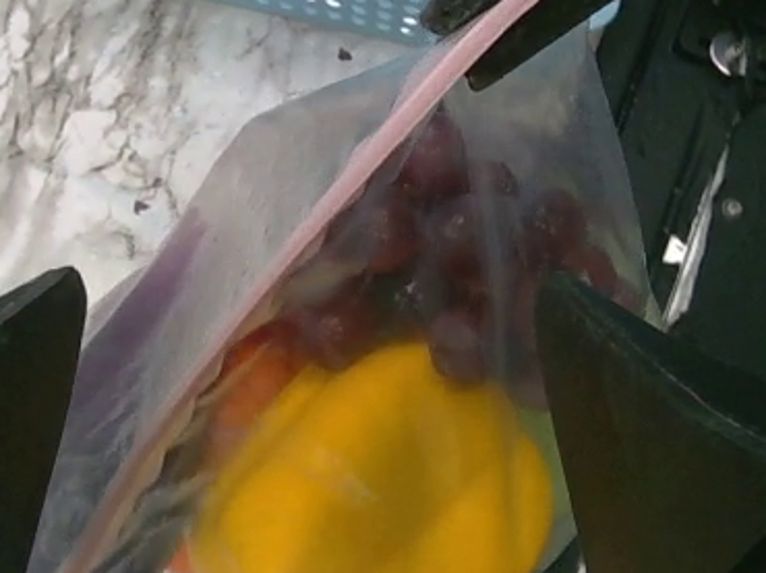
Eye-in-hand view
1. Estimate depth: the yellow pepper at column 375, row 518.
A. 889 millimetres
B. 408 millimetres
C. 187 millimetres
C.
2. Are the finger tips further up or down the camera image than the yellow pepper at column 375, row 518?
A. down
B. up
B.
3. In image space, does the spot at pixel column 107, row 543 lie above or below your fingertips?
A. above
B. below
B.
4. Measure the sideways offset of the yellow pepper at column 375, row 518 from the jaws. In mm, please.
right 14 millimetres
